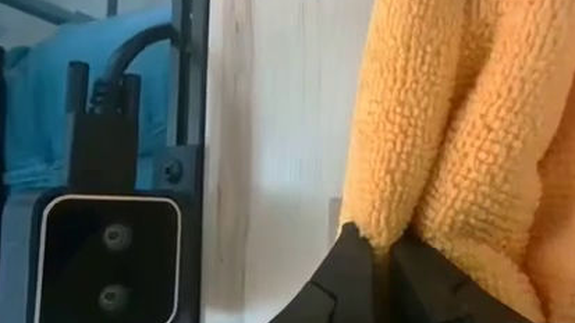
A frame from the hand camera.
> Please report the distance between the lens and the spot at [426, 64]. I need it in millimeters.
94
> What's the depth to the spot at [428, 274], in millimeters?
76
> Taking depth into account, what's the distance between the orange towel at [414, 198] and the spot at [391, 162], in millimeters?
9
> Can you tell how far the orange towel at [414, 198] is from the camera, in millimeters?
95
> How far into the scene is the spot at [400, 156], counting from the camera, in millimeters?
94
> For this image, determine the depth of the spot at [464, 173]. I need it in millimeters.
92
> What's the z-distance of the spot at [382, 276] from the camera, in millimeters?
86
